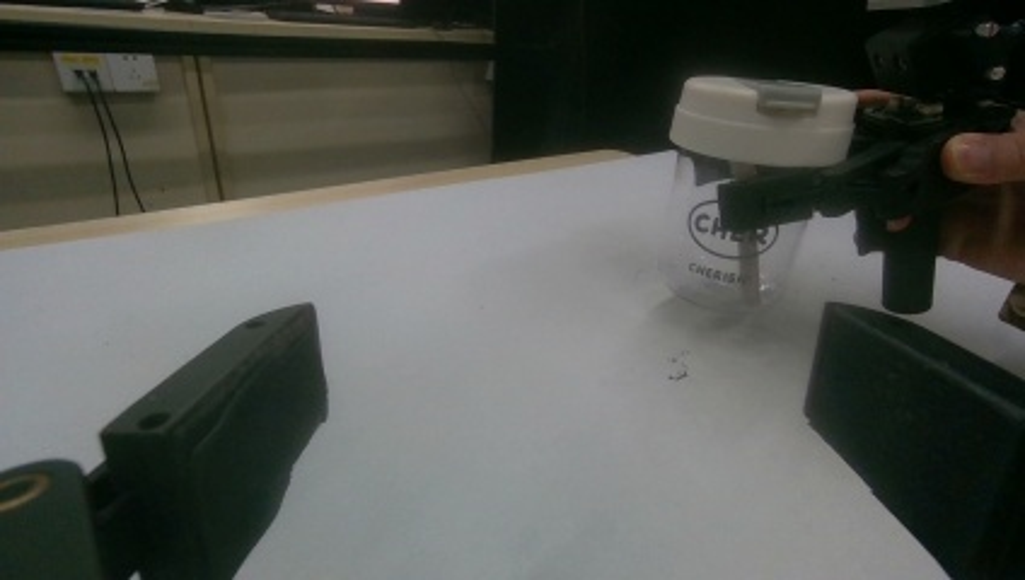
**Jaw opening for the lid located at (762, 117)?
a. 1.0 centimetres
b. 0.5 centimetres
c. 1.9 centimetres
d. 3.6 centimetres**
d

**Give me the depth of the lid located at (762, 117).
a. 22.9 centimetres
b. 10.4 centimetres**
a

